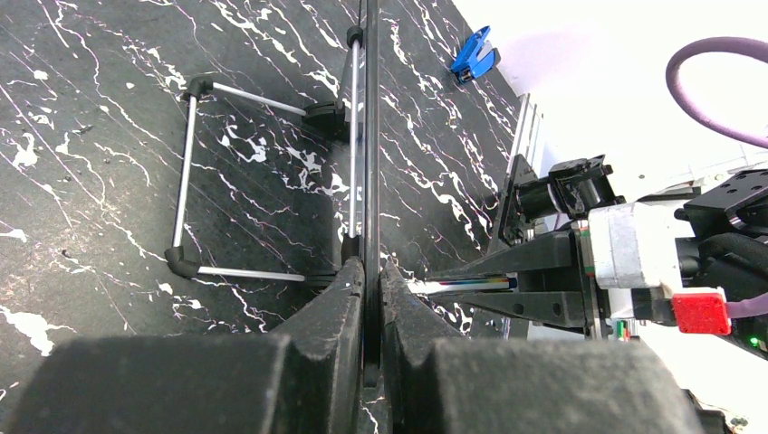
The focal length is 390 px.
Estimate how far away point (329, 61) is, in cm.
42.3
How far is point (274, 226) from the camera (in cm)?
32.4
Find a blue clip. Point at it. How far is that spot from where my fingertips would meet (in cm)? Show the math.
Where the fingertips would meet: pixel (370, 267), depth ~ 14.9 cm
Blue clip: pixel (478, 58), depth ~ 63.0 cm
Forward = object depth - fingertip depth = 63.0 - 14.9 = 48.1 cm
Right of the fingertips ~ 16.7 cm
Down from the fingertips ~ -28.1 cm
Total distance = sqrt(forward**2 + right**2 + down**2) = sqrt(48.1**2 + 16.7**2 + (-28.1)**2) = 58.2 cm
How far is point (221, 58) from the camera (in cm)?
33.0
